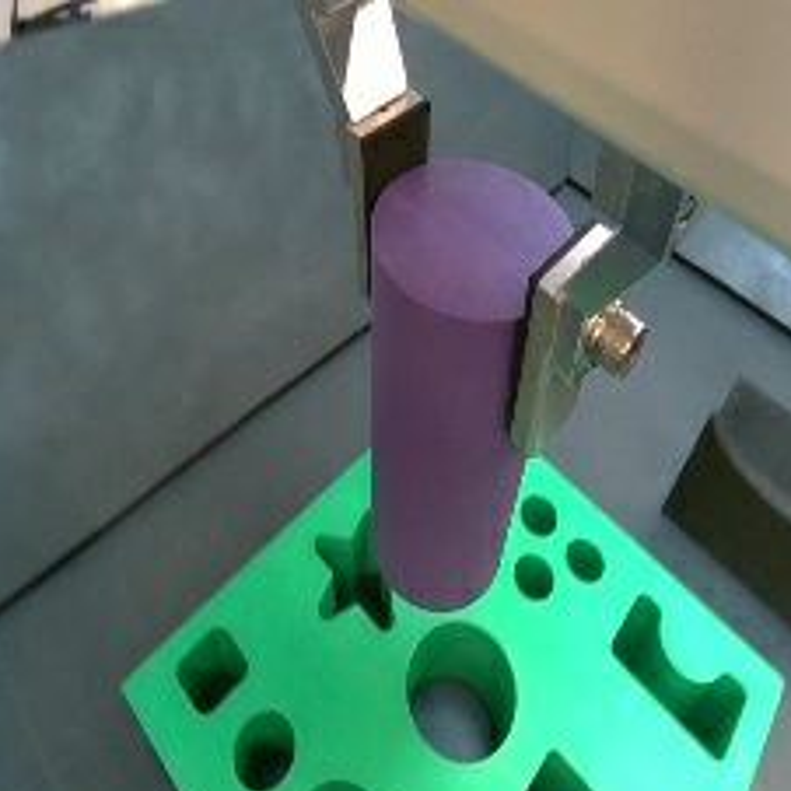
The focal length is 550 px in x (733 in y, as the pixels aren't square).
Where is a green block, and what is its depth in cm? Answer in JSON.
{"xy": [631, 726], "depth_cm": 26.1}
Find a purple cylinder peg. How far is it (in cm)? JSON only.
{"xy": [456, 246], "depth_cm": 12.5}
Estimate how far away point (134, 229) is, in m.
0.348
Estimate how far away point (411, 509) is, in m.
0.157
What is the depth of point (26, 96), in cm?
31.3
